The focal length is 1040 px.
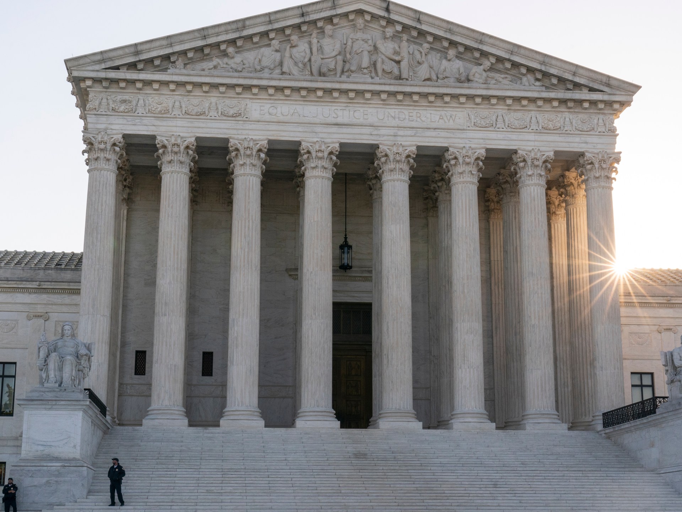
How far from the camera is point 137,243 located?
1828 inches

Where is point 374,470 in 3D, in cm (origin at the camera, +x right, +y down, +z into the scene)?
(111, 700, 3392)

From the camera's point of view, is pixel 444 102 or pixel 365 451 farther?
pixel 444 102

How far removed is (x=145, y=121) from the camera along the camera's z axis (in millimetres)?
41038

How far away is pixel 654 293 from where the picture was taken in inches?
1933

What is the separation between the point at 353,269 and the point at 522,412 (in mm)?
10458

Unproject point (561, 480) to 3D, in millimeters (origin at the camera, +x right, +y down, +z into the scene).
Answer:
(7127, 7266, 33505)

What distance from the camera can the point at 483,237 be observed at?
158ft

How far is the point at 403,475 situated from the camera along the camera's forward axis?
110 ft

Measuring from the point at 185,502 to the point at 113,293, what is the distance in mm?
14395

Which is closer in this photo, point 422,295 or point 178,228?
point 178,228

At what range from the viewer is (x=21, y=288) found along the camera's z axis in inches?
1798

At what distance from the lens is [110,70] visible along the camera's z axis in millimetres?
40603

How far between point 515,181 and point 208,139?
1313cm

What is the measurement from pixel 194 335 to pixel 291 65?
12.7m

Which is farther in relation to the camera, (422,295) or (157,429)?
(422,295)

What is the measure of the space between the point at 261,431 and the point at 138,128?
12783 mm

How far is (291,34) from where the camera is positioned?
1661 inches

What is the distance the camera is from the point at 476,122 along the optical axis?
42.5 meters

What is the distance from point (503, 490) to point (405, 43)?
19.2 meters

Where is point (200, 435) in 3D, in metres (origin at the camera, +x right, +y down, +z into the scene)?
(-4.95, 6.31, 36.71)
